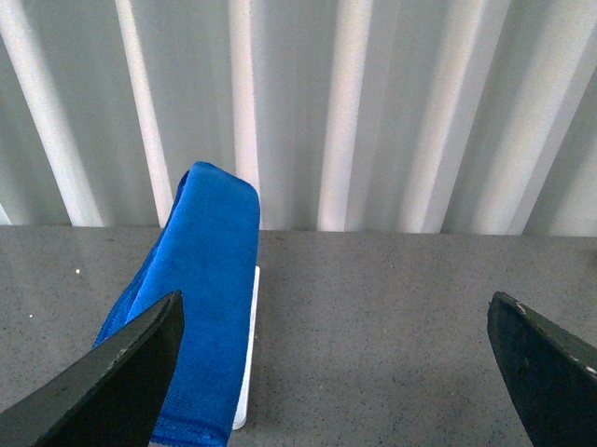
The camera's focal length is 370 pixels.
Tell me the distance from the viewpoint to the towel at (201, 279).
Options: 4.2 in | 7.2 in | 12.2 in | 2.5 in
12.2 in
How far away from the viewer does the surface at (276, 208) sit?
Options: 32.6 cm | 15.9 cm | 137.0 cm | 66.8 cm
66.8 cm
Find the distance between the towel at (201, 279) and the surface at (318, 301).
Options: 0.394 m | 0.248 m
0.248 m
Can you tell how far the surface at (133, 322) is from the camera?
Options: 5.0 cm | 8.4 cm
8.4 cm
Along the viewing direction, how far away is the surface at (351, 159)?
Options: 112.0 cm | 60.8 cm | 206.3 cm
60.8 cm
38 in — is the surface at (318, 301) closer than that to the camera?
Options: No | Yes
Yes
